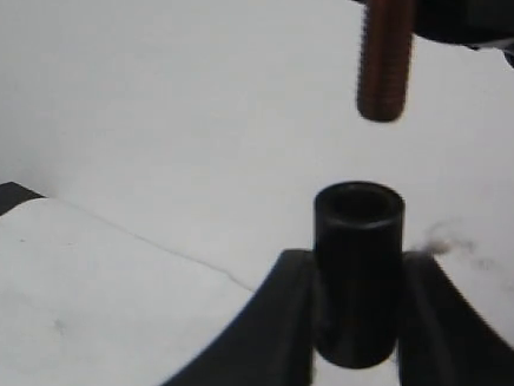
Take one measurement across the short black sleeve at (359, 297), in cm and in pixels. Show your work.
Real span ≈ 3.6 cm
Endpoints: (359, 182), (359, 368)
Span in the image = 368 - 182 = 186 px
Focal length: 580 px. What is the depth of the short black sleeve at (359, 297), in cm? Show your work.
Distance from the camera = focal length · real span / span in the image = 580 · 3.6 / 186 = 11.2 cm
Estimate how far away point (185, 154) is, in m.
0.753
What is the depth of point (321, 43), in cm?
66.6
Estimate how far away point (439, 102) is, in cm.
65.4
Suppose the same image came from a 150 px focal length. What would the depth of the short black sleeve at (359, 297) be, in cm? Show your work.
Distance from the camera = focal length · real span / span in the image = 150 · 3.6 / 186 = 2.9 cm
